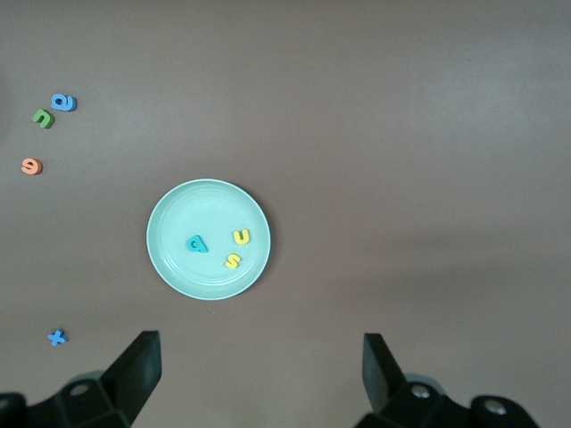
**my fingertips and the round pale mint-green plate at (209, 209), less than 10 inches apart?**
no

